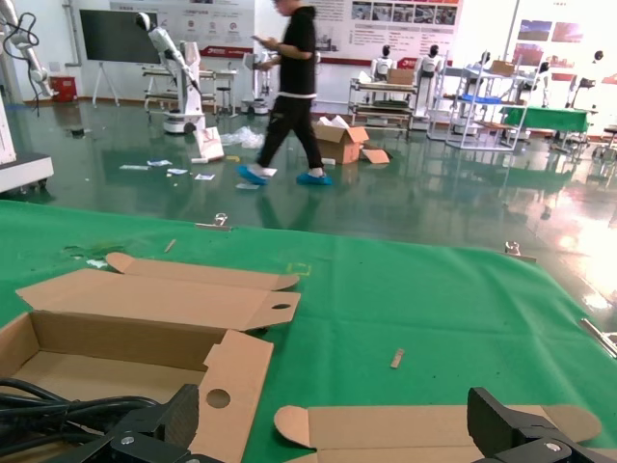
The point at (103, 82) appears at a camera distance of 19 feet.
The camera's distance to the point at (158, 143) is greater than its distance to the point at (291, 45) by 6 feet.
Looking through the camera, the point at (421, 179) is about 12 feet away.
Depth-wise, of the point at (441, 236) and the point at (198, 114), the nearer is the point at (441, 236).
The depth of the point at (71, 115) is 17 feet.
